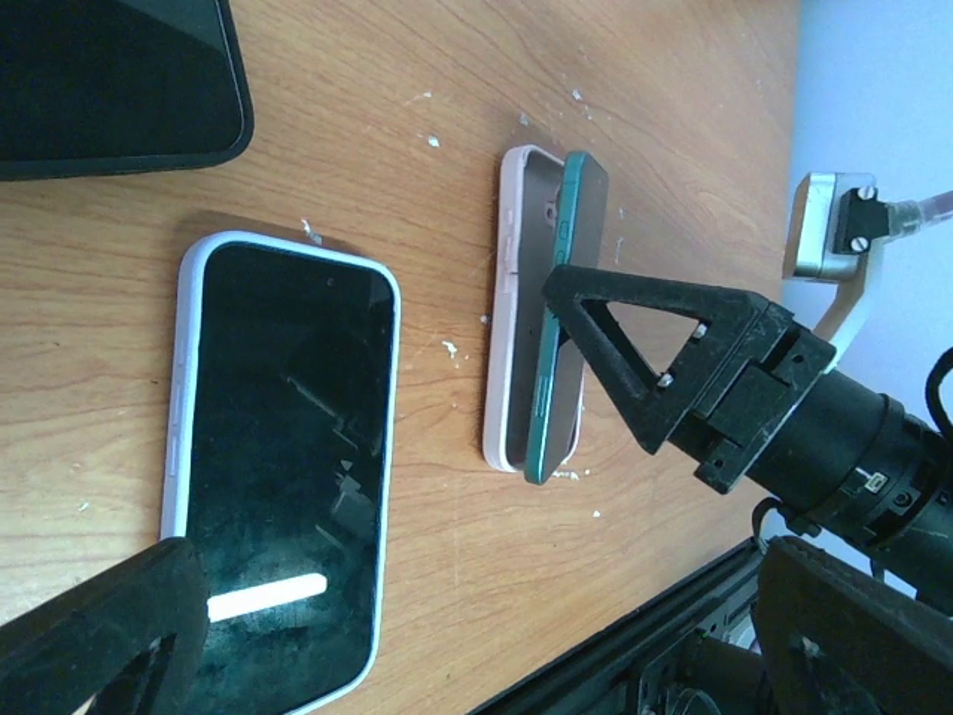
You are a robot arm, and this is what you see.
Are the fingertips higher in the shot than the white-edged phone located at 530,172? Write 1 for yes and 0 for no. 0
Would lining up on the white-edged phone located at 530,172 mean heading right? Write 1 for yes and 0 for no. 1
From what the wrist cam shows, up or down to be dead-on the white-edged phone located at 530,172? up
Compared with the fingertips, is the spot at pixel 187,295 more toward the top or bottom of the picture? top
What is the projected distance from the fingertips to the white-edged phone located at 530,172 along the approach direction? around 8 inches
